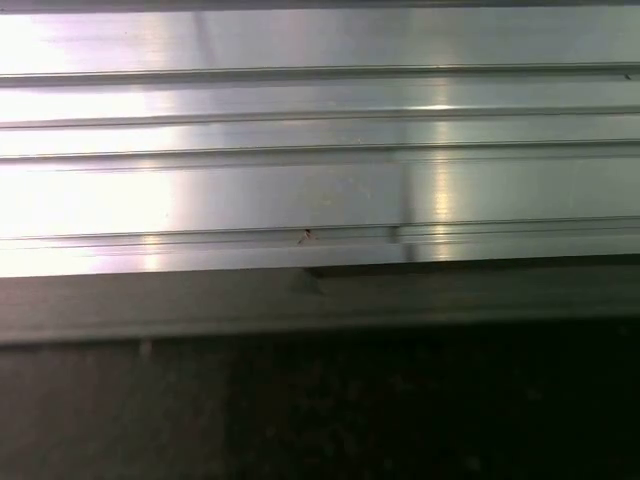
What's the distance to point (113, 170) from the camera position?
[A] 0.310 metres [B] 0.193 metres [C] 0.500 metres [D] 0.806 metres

[B]

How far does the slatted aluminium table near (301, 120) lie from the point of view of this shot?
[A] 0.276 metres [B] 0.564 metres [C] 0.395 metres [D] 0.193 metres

[D]

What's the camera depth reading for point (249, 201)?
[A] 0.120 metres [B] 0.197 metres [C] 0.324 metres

[B]

